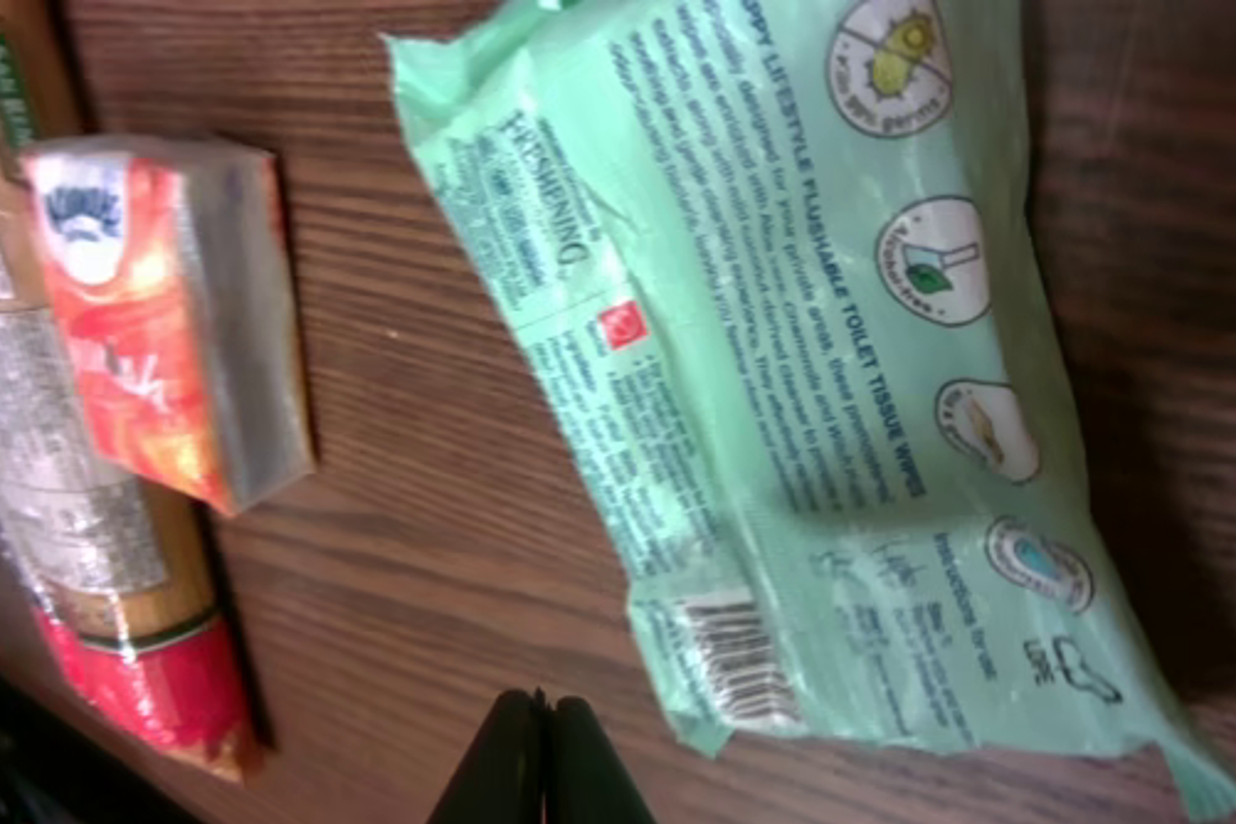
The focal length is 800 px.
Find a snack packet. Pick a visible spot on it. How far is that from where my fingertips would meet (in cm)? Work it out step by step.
Where the fingertips would meet: pixel (548, 735), depth ≈ 9.5 cm
Snack packet: pixel (159, 218), depth ≈ 14.5 cm
Forward = object depth - fingertip depth = 14.5 - 9.5 = 5.0 cm
Right of the fingertips ≈ -7.1 cm
Down from the fingertips ≈ -7.5 cm
Straight-line distance = √(forward² + right² + down²) = √(5.0² + (-7.1)² + (-7.5)²) = 11.5 cm
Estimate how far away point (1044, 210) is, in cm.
9.5
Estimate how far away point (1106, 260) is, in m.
0.093
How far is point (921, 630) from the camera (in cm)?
9.5
